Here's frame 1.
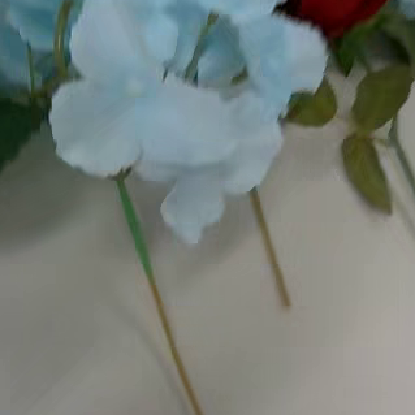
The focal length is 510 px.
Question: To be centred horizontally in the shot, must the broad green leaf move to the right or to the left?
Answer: left

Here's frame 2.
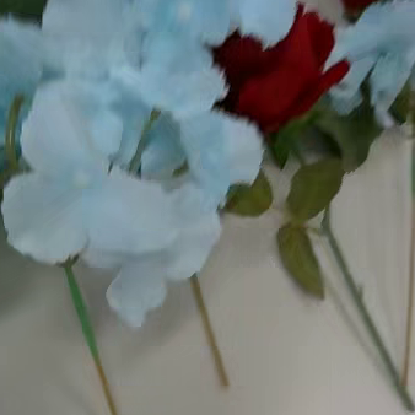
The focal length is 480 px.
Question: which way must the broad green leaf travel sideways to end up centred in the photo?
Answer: left

